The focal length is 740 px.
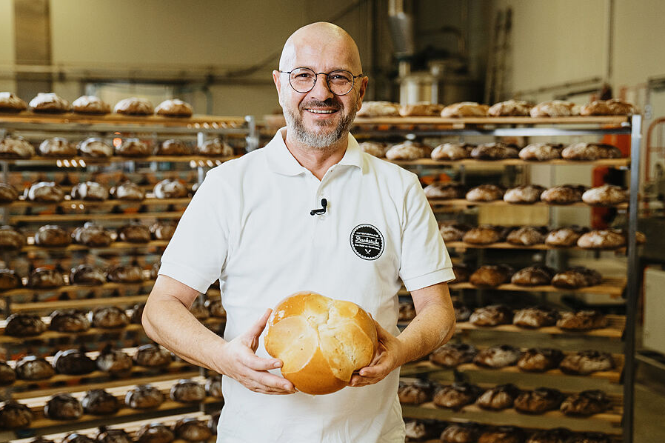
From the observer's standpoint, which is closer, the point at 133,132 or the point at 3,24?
the point at 133,132

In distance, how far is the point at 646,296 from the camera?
5.95 m

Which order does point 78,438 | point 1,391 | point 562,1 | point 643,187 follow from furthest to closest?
point 562,1, point 643,187, point 1,391, point 78,438

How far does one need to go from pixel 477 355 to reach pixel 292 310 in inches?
114

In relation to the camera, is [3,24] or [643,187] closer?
[643,187]

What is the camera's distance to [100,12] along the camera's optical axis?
10682 millimetres

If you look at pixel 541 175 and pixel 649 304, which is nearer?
pixel 649 304

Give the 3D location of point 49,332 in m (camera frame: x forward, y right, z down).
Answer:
(3.76, -1.45, 0.57)

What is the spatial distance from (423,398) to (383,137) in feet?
11.0

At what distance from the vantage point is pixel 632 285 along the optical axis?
372cm

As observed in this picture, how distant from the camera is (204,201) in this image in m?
1.83

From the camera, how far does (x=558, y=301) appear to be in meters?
8.66

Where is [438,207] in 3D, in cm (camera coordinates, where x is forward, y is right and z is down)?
(431, 62, -8)

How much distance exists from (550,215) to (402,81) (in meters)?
4.11

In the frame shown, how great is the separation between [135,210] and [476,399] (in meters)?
2.25

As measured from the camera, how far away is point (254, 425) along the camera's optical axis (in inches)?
69.9

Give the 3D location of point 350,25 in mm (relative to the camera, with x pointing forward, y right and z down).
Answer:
(11713, 286, -3077)

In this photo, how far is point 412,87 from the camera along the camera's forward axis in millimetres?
10214

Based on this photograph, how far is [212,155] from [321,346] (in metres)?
2.89

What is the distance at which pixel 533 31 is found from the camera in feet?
31.8

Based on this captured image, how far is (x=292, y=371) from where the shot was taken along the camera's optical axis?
4.53 feet

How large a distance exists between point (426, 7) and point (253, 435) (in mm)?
10868

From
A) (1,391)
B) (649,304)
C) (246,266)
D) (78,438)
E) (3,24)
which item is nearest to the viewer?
(246,266)
